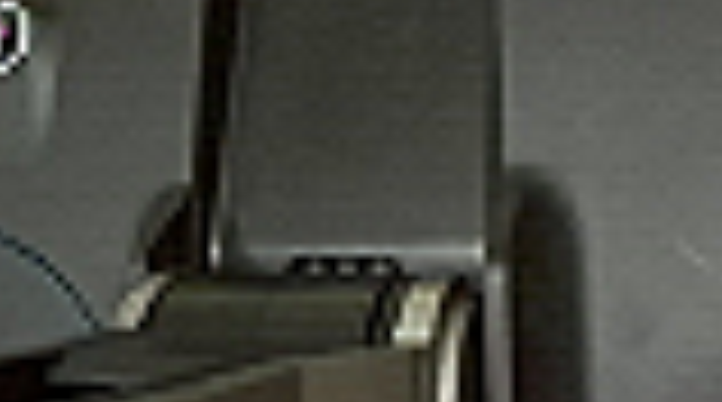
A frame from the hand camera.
closer one? the spot at pixel (59, 86) / the spot at pixel (507, 324) The spot at pixel (507, 324)
Which object lies further away from the lens, the spot at pixel (169, 4) or the spot at pixel (571, 205)? The spot at pixel (169, 4)
What depth does the camera see the spot at pixel (351, 242) at? A rough figure will do. Spell it out. Fifty centimetres
Range to the spot at pixel (251, 95)? A rough figure will do. Spell it out. Fifty-five centimetres
is the spot at pixel (580, 278) closer than 30 centimetres to the camera
True or false? False
The spot at pixel (507, 324) and the spot at pixel (251, 95): distance? A rough figure will do. Spell it out. Twenty-five centimetres
dist the spot at pixel (571, 205) to the spot at pixel (59, 86)? A rough figure will do. Spell it out. Thirty-six centimetres
